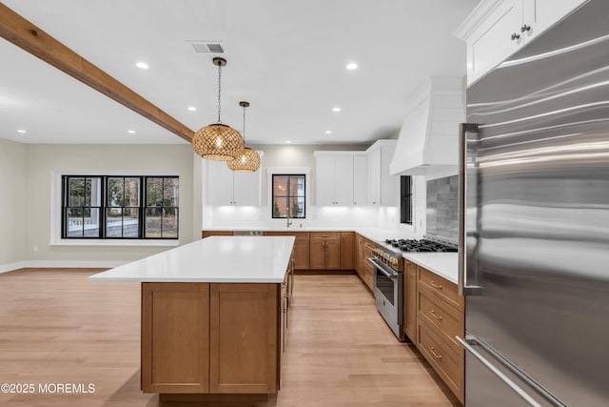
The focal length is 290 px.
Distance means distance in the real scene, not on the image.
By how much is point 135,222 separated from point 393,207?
558 cm

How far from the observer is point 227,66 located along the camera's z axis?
287cm

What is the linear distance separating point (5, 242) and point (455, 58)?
8442mm

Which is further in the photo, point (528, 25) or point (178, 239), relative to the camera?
point (178, 239)

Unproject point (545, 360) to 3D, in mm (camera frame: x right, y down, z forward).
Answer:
(865, 563, 1051)

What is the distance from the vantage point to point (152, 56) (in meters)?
2.69

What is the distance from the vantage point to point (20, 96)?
370cm

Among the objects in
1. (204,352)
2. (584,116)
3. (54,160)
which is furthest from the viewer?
(54,160)

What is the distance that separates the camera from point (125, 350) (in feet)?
9.09

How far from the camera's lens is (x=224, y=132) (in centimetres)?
266

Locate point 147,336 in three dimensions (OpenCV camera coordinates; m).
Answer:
(-1.03, 0.88, 1.92)

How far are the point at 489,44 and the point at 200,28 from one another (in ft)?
6.53

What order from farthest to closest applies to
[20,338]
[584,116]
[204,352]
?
1. [20,338]
2. [204,352]
3. [584,116]

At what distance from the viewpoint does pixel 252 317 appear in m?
1.93

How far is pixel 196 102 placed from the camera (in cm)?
388

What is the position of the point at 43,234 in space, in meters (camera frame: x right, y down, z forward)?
(-5.68, 0.66, 6.37)

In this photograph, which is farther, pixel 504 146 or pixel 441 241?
pixel 441 241

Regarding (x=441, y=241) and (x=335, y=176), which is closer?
(x=441, y=241)

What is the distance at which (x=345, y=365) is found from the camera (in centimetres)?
252

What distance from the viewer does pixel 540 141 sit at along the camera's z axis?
41.8 inches

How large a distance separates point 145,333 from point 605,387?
87.9 inches

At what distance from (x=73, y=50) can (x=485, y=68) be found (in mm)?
3263

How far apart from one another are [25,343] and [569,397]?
4.18 meters
